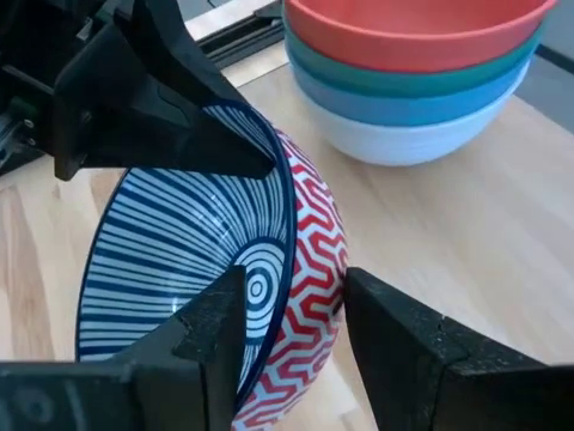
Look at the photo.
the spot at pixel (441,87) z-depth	0.220 m
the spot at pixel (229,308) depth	0.078 m
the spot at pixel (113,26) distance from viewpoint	0.123 m
